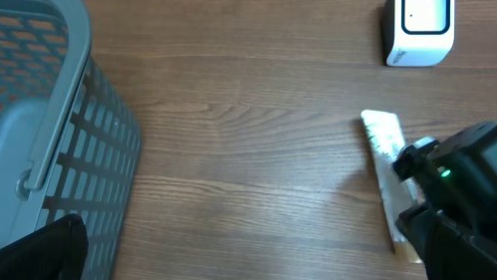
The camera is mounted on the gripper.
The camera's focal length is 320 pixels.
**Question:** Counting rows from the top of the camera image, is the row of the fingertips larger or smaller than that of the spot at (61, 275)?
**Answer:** smaller

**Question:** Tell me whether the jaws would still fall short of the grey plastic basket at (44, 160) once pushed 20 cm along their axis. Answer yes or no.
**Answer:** no

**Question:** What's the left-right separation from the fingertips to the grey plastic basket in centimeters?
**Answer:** 14.9 cm left

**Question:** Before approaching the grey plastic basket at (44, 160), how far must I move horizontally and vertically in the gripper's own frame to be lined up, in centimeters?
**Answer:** 14.9 cm left / 5.7 cm down

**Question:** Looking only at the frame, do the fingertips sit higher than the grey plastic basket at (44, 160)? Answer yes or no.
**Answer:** no

